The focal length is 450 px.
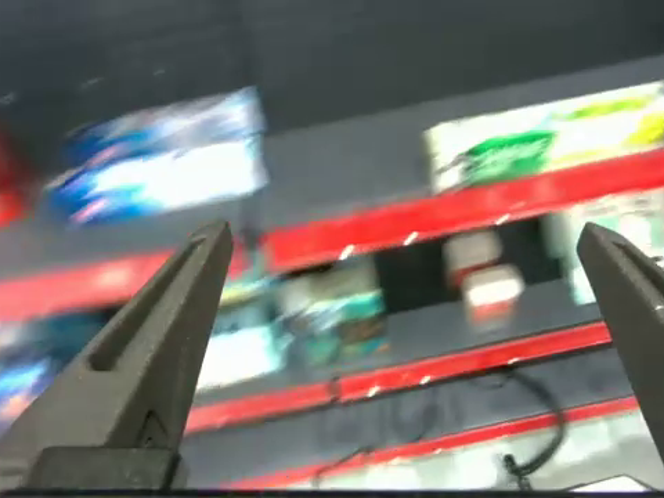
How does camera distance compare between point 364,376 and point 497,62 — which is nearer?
point 497,62

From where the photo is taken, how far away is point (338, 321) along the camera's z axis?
661 millimetres

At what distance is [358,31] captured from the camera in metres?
0.593

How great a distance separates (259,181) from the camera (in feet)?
1.538

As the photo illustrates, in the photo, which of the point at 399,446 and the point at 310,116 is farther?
the point at 399,446

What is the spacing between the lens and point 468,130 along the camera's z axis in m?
0.400

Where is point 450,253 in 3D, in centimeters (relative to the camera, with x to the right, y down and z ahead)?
(20.9, 0.9, 77.7)

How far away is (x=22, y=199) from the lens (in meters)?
0.512

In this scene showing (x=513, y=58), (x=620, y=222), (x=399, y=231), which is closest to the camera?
(x=399, y=231)

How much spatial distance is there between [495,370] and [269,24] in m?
0.895

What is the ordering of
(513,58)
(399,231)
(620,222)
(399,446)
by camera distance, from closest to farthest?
(399,231) < (513,58) < (620,222) < (399,446)

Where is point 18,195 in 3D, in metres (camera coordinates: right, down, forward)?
(-0.329, -0.056, 0.509)

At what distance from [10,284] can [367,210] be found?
1.145 ft

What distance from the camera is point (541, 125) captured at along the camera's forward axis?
0.382 meters

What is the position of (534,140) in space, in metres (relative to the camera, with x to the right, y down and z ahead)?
(0.181, -0.097, 0.387)

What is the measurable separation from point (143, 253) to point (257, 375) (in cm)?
39.0

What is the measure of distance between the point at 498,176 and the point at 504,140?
4.0cm

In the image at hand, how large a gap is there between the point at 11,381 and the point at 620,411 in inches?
47.70

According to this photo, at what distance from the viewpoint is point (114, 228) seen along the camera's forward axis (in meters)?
0.476

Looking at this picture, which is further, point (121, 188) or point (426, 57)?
point (426, 57)

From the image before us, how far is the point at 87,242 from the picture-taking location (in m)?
0.469

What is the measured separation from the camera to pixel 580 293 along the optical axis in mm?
743

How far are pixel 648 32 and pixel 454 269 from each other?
1.407 ft
